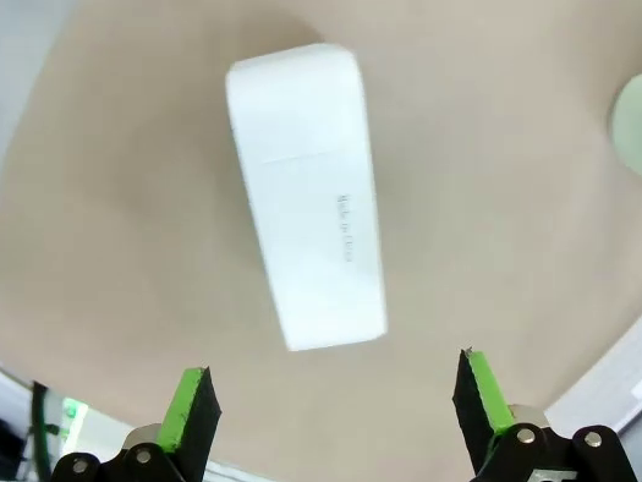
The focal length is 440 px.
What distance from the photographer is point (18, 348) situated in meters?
0.277

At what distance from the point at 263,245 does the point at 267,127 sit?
0.048m

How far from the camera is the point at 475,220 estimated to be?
0.267 metres

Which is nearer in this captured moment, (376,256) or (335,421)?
(376,256)

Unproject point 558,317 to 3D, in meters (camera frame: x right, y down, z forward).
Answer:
(0.191, 0.061, 0.319)

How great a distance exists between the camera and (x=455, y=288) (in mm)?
290

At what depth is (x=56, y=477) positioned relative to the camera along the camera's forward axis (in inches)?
3.17

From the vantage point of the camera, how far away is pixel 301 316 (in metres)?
0.195

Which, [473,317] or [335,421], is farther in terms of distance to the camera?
[335,421]

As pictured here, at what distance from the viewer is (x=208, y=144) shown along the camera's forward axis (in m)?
0.227

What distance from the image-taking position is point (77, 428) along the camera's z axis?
0.432 m

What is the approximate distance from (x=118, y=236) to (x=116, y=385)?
0.132 metres

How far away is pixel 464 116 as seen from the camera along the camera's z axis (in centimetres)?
23.4

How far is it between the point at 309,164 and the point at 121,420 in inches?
11.33

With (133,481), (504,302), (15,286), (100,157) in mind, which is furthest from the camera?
(504,302)

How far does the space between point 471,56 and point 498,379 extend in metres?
0.260

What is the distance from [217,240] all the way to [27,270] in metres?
0.135

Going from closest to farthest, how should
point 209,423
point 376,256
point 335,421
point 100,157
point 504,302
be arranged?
point 209,423 → point 376,256 → point 100,157 → point 504,302 → point 335,421

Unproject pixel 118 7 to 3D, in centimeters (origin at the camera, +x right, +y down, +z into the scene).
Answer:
(-10.1, -11.8, 18.5)

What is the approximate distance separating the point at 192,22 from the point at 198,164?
0.076 m

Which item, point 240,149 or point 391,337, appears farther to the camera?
point 391,337

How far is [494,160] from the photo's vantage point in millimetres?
249

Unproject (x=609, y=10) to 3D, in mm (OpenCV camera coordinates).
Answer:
(181, -142, 207)
